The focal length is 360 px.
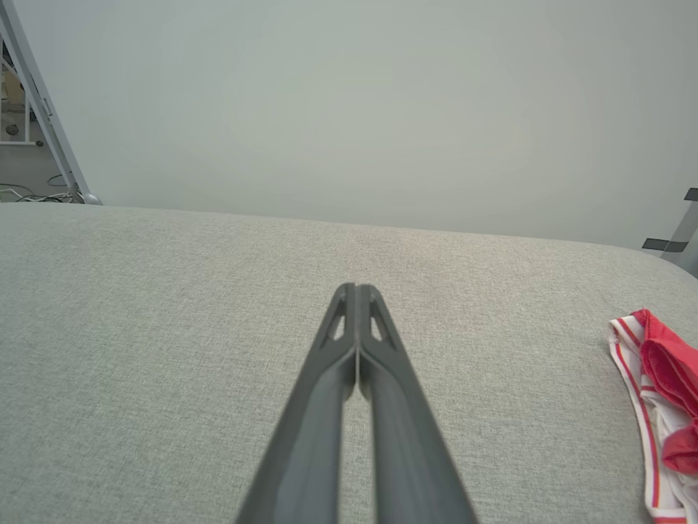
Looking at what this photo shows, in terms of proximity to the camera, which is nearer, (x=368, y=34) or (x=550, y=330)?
(x=550, y=330)

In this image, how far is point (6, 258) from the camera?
385 millimetres

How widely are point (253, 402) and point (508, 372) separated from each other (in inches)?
7.46

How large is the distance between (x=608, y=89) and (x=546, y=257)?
11.03 inches

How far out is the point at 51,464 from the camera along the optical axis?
210 millimetres

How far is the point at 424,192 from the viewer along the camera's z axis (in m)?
0.640

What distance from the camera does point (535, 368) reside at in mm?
276

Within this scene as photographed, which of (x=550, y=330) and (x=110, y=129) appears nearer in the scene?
(x=550, y=330)

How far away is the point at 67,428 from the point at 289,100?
54.1 cm

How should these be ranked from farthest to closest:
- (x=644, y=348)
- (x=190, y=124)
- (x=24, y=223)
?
(x=190, y=124) → (x=24, y=223) → (x=644, y=348)

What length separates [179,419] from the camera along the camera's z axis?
0.234 meters

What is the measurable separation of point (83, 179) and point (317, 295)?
2.607 ft

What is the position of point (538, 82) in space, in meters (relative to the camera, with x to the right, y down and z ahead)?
(0.270, -0.256, 0.505)

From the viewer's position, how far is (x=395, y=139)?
598mm

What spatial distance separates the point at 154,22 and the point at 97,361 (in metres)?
0.577

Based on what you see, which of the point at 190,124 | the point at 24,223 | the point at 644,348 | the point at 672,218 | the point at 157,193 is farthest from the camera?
the point at 157,193

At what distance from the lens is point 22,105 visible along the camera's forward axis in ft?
6.490

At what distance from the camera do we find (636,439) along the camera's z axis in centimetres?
23.1

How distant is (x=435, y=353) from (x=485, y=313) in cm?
7.4

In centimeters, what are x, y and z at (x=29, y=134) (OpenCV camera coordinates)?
(-186.4, -74.5, 198.0)

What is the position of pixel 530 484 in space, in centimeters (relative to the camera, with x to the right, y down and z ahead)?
(10.7, 13.1, 20.8)

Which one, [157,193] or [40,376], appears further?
[157,193]

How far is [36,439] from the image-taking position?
221mm
